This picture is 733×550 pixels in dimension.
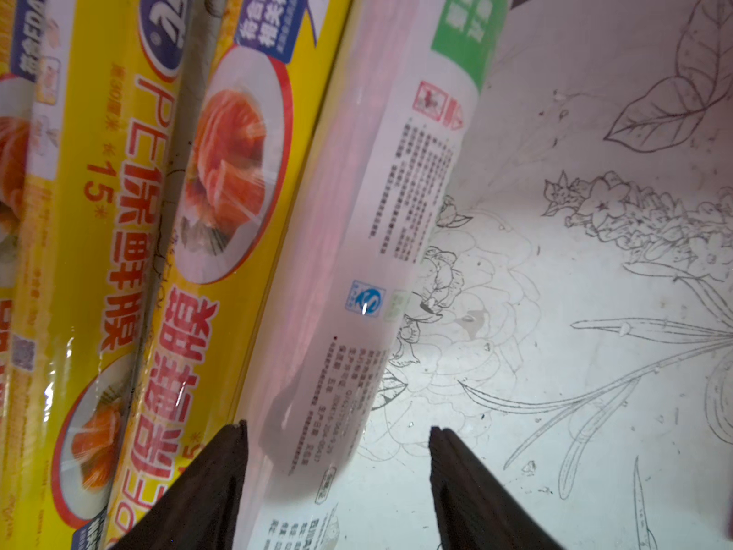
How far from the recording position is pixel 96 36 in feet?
0.275

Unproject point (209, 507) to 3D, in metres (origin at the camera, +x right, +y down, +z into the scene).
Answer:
(-0.035, 0.048, 0.066)

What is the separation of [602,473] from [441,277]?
123 mm

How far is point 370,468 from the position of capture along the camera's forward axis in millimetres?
154

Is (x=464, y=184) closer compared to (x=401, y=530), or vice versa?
(x=464, y=184)

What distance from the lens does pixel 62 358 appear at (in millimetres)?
97

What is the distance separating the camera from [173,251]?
0.320ft

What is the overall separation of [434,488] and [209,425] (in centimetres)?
7.7

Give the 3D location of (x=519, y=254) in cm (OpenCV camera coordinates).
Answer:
(6.7, -0.9, 14.2)

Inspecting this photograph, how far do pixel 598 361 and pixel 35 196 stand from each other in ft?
0.751

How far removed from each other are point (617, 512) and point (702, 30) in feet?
0.671

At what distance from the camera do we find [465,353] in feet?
0.485

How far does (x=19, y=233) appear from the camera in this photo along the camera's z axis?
0.302 feet

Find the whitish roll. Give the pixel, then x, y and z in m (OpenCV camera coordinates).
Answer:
(355,237), at (-0.004, -0.010, 0.088)

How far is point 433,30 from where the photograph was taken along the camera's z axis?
0.083 meters

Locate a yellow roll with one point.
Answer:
(217,191)

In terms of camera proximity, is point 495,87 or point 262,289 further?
point 495,87

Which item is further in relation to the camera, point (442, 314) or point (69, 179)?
point (442, 314)

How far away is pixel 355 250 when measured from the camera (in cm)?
8.8
